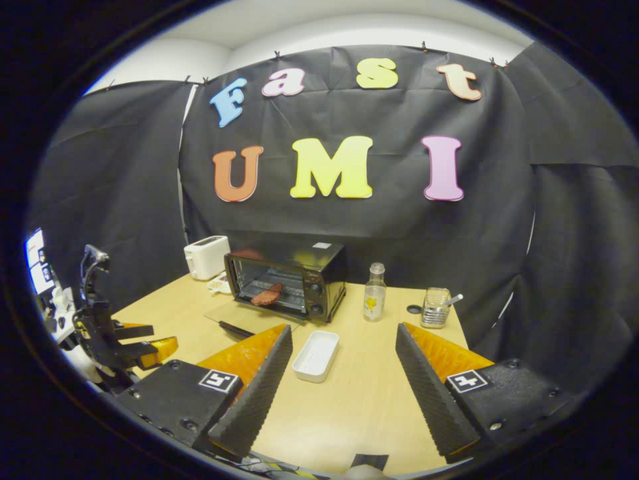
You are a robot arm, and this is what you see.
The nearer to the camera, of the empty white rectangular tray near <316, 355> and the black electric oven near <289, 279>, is the empty white rectangular tray.
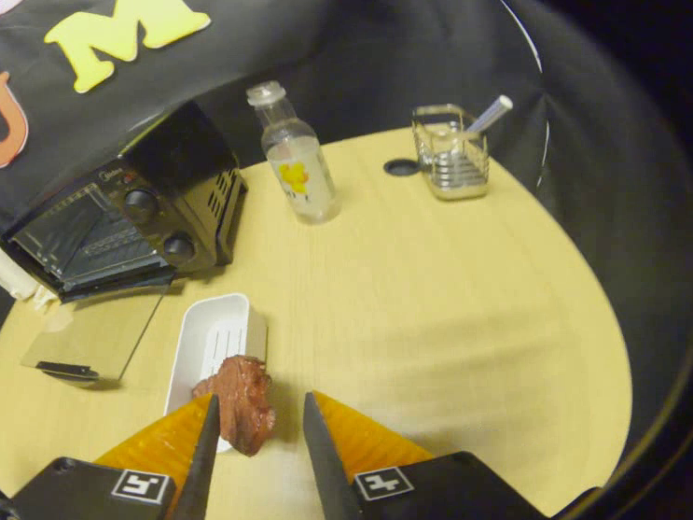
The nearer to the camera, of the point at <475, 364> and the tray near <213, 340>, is the point at <475, 364>.
